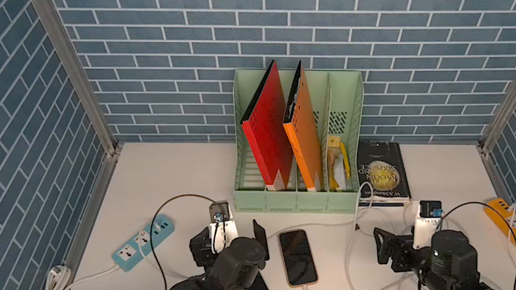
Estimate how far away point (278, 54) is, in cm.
102.6
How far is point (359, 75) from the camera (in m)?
1.029
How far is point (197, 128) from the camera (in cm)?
123.2
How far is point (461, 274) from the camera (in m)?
0.616
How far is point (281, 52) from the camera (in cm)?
102.4
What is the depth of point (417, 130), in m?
1.251
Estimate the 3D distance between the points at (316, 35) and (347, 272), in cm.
59.5
